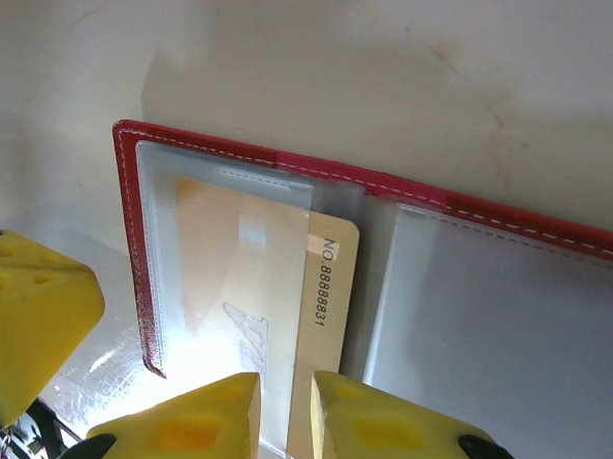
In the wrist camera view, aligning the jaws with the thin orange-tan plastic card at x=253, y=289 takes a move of 1.0cm left and 0.9cm up.
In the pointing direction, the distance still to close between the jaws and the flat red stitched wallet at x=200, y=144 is 4.7cm.
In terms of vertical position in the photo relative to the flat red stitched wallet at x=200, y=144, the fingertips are further down.
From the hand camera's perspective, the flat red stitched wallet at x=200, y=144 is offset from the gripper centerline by 4.7cm up.
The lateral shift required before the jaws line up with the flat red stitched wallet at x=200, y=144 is 2.5cm left.
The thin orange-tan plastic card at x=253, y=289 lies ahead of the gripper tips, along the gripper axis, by 3.0cm.
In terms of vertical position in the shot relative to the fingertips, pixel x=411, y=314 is further up.
